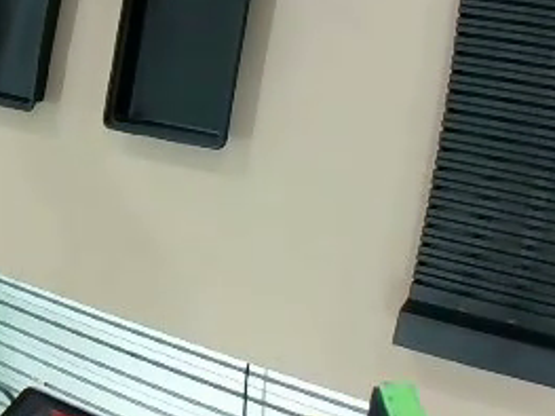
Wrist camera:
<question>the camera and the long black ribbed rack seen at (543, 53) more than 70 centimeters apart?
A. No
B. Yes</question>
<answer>A</answer>
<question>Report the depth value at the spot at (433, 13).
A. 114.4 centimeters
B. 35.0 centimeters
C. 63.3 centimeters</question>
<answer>C</answer>
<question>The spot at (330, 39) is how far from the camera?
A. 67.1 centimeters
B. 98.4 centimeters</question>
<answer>A</answer>
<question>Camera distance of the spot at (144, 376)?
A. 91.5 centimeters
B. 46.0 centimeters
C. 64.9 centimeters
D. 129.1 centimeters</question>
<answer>A</answer>
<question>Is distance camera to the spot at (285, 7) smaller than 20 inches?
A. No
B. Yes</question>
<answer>A</answer>
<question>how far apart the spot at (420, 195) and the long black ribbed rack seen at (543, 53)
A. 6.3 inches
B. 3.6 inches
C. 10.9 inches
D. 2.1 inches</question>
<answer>A</answer>
